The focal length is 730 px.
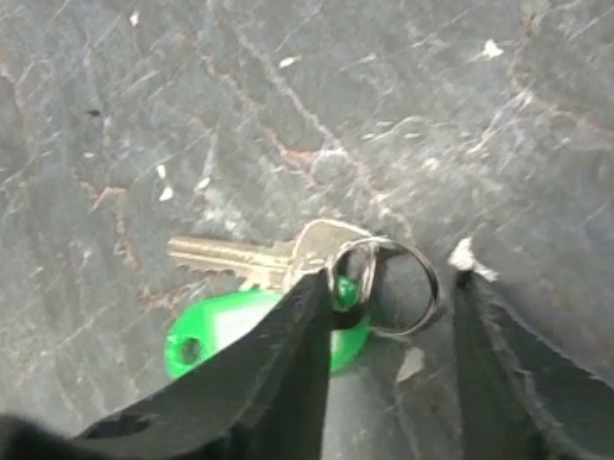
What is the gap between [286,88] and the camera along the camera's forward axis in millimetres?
173

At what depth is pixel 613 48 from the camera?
144mm

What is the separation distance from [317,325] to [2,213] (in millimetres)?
115

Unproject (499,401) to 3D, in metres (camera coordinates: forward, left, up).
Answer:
(0.083, -0.023, -0.020)

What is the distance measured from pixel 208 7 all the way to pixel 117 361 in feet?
0.291

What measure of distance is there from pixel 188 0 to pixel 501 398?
13.8 centimetres

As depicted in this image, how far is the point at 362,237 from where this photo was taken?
0.161 meters

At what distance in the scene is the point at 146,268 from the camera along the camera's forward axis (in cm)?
18.2

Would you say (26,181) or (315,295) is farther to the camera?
(26,181)

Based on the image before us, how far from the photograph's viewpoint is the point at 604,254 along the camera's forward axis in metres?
0.141

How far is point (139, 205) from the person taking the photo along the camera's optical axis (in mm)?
185

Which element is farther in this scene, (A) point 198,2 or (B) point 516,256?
(A) point 198,2

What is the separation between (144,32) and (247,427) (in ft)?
0.454

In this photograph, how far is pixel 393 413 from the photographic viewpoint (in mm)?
155

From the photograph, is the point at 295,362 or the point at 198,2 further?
the point at 198,2

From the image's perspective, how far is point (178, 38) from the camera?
0.186 meters

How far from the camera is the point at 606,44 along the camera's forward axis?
0.475 ft

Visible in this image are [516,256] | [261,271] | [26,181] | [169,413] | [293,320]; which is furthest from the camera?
[26,181]

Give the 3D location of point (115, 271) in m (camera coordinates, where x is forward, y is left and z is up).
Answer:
(0.185, 0.046, -0.010)

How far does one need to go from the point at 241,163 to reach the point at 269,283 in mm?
29

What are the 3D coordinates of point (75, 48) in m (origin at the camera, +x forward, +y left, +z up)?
(0.198, 0.059, 0.048)

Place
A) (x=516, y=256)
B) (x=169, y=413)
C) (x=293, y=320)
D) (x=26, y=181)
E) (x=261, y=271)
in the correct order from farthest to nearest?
1. (x=26, y=181)
2. (x=261, y=271)
3. (x=516, y=256)
4. (x=293, y=320)
5. (x=169, y=413)

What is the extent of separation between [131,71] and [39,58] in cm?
2.9
